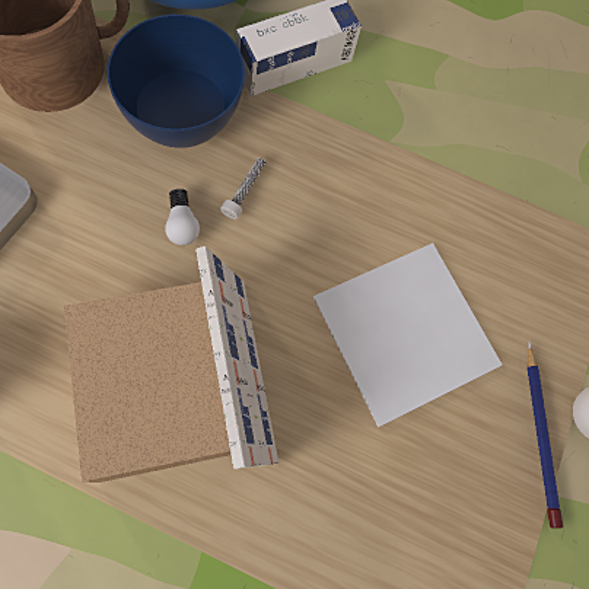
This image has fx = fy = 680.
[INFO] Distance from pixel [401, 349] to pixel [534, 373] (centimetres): 9.6
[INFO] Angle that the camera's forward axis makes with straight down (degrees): 16
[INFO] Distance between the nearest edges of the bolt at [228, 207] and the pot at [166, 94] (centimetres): 3.5
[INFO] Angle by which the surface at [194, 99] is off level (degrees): 0
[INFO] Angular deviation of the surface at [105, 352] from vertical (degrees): 90
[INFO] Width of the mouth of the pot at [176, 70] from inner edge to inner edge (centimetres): 9.8
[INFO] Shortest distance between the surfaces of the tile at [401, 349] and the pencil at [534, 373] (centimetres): 1.8
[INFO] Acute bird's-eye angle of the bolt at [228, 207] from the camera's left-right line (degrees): 62
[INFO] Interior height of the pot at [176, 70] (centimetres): 5.2
